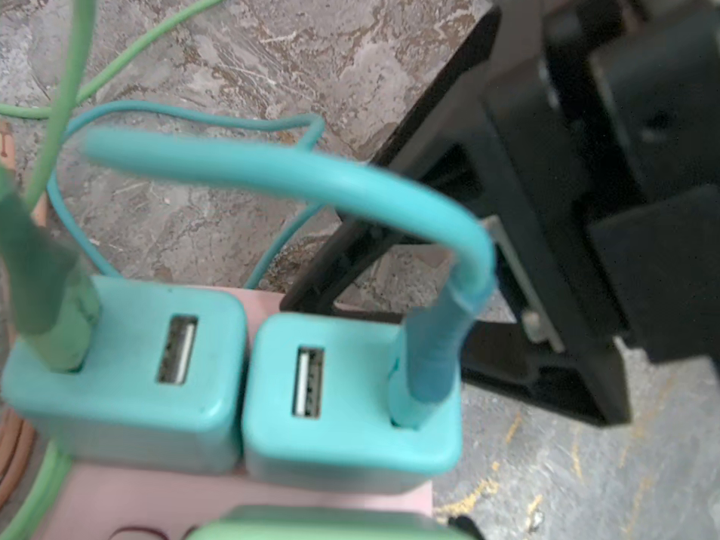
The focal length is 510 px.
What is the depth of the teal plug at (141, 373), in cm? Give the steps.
Actual size ≈ 4.0 cm
Opposite edges: (8, 359), (241, 385)
Size in pixels = √((241 - 8)² + (385 - 359)²) = 234 px
Depth = focal length · actual size / size in pixels = 510 · 4.0 / 234 = 8.7 cm
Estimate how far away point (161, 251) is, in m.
0.18
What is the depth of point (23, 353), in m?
0.09
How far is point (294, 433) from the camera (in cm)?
9.1
